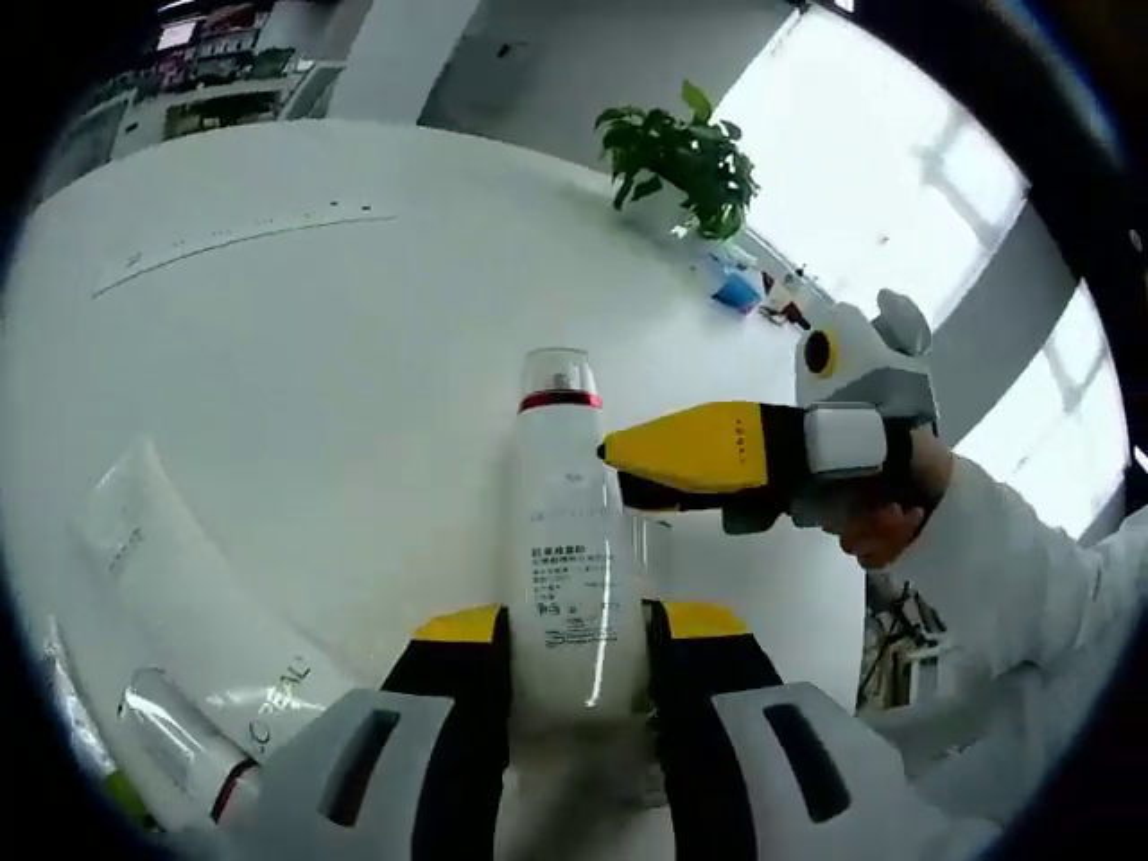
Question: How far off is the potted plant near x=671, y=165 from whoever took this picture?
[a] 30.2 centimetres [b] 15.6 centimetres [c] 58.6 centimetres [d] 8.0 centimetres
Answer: [c]

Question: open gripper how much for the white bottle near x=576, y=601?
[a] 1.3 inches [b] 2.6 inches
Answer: [a]

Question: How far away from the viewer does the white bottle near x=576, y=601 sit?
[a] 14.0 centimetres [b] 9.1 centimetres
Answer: [b]

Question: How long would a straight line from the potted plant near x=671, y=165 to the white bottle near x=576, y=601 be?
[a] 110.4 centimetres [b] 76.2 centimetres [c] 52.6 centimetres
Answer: [b]

